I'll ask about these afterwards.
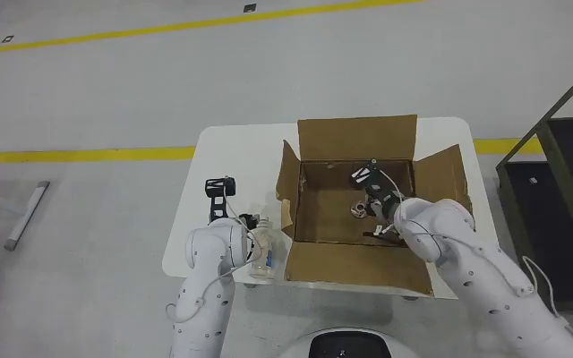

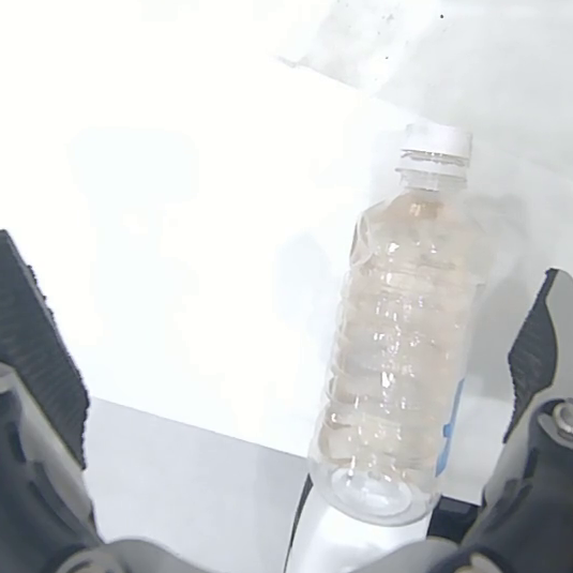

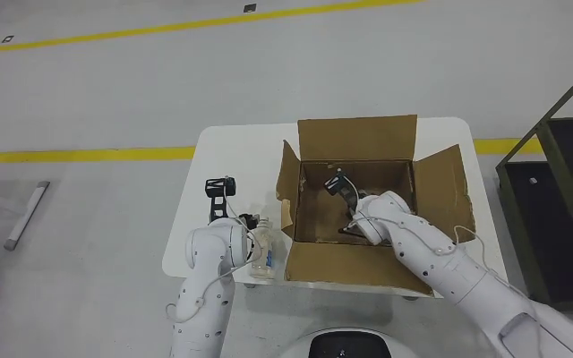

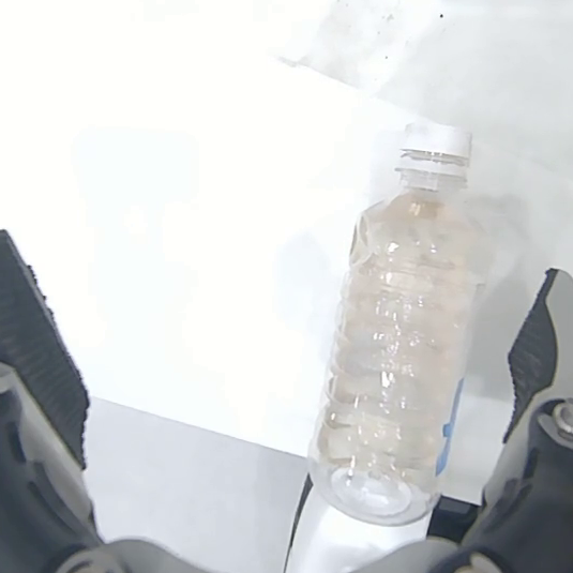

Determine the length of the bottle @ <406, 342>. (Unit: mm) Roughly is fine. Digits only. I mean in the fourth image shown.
180
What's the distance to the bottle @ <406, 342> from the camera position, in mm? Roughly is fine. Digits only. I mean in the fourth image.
220
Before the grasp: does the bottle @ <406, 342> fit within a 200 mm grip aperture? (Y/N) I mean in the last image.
Y
